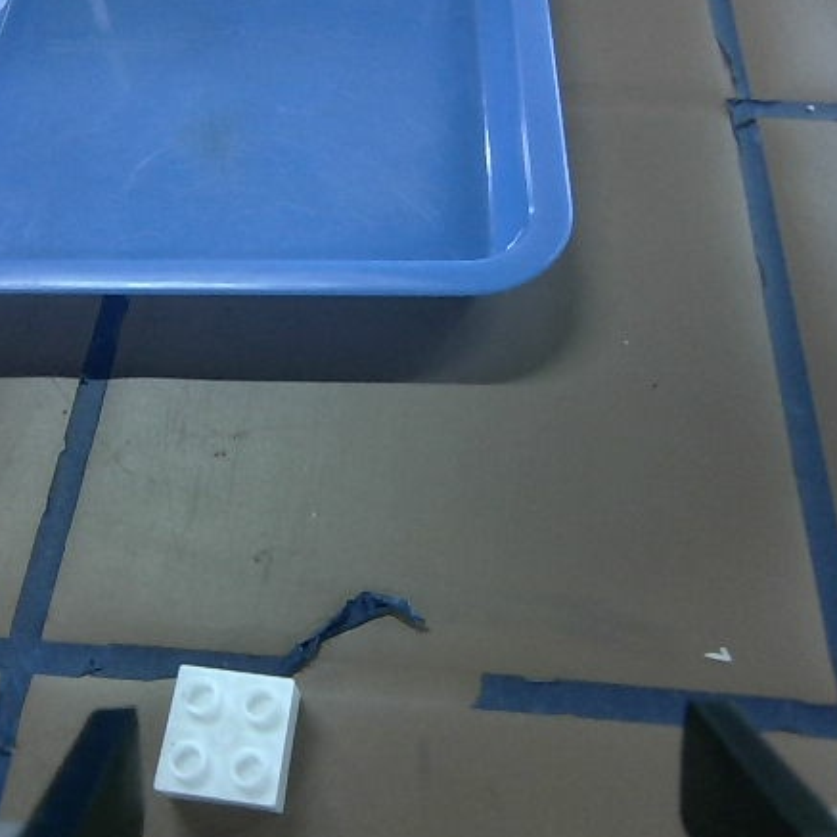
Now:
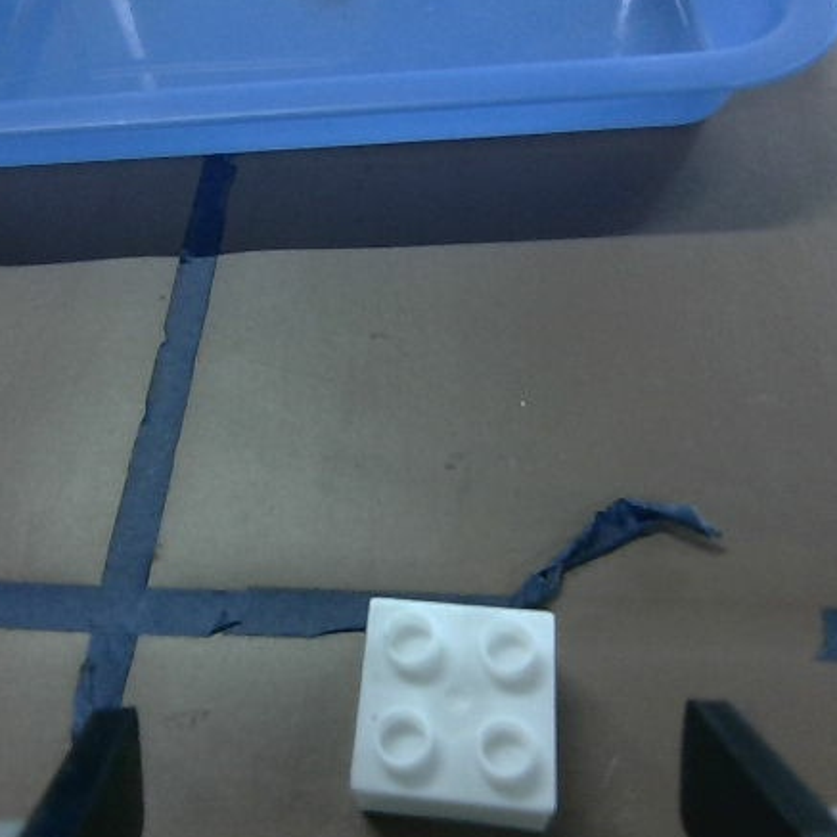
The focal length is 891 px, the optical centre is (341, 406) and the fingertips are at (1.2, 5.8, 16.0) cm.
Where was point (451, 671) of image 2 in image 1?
[223, 716]
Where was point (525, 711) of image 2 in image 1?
[266, 743]
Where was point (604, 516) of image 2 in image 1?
[353, 603]
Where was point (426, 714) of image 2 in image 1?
[204, 744]
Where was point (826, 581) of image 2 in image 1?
[488, 655]
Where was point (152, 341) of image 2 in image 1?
[55, 449]
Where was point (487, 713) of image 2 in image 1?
[242, 744]
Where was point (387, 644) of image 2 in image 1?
[185, 698]
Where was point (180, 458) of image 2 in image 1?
[70, 544]
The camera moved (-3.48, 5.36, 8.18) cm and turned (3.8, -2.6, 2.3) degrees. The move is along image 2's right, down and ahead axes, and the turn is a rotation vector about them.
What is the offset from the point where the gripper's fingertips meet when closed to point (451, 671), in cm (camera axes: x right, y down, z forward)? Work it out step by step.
Match in image 1: (223, 716)
Lens distortion: small
Corrected for the turn = (223, 716) rotated by (-3.8, 2.6, -2.3) degrees = (275, 786)
Parallax in x = 275 − 451 = -176 px
Pixels from centre = 275 − 341 = -66 px
Depth = (focal length × move right − pixels from centre × move ahead) ÷ parallax = (891 × (-3.48) − (-66) × 8.18) ÷ (-176) = (-3100.68 − (-539.88)) ÷ (-176) = -2560.8 ÷ (-176) = 14.6 cm
Right of the camera = (x − centre x) × depth ÷ focal length = (451 − 341) × 14.6 ÷ 891 = 1.8 cm
Down from the camera = (y − centre y) × depth ÷ focal length = (671 − 406) × 14.6 ÷ 891 = 4.3 cm
From the fingertips = (right, down, depth) − fingertips = (1.8, 4.3, 14.6) − (1.2, 5.8, 16.0) = (0.6, -1.5, -1.4) cm
If I closed now, would that point be between the fingertips? maybe
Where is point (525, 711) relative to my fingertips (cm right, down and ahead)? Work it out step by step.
Match in image 1: (266, 743)
Lens distortion: small
Corrected for the turn = (266, 743) rotated by (-3.8, 2.6, -2.3) degrees = (320, 813)
Parallax in x = 320 − 525 = -205 px
Pixels from centre = 320 − 341 = -21 px
Depth = (focal length × move right − pixels from centre × move ahead) ÷ parallax = (891 × (-3.48) − (-21) × 8.18) ÷ (-205) = (-3100.68 − (-171.78)) ÷ (-205) = -2928.9 ÷ (-205) = 14.3 cm
Right of the camera = (x − centre x) × depth ÷ focal length = (525 − 341) × 14.3 ÷ 891 = 3.0 cm
Down from the camera = (y − centre y) × depth ÷ focal length = (711 − 406) × 14.3 ÷ 891 = 4.9 cm
From the fingertips = (right, down, depth) − fingertips = (3.0, 4.9, 14.3) − (1.2, 5.8, 16.0) = (1.8, -0.9, -1.7) cm
If I closed now, would that point be between the fingertips? maybe
